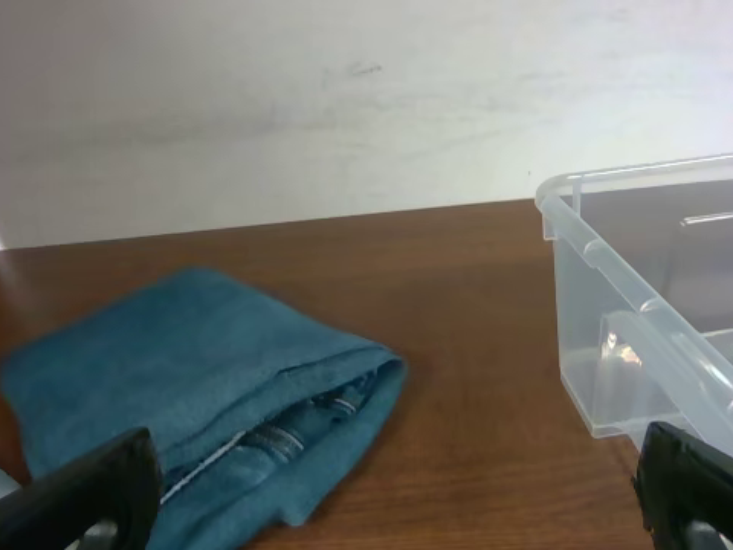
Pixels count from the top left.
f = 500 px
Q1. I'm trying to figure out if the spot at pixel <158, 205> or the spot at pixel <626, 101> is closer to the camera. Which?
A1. The spot at pixel <626, 101>

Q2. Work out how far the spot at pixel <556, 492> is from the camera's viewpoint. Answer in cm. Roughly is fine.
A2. ~26 centimeters

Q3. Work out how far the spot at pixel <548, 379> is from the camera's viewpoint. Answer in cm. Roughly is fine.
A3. ~34 centimeters

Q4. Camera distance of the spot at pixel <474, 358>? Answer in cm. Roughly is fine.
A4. ~37 centimeters

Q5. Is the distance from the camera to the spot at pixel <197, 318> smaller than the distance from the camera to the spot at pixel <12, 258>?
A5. Yep

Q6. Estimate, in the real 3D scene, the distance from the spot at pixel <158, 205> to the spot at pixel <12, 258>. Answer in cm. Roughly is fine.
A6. ~21 centimeters

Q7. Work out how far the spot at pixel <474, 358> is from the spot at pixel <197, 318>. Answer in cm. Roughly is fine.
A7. ~21 centimeters

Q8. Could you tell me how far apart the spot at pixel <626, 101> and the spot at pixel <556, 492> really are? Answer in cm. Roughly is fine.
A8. ~46 centimeters

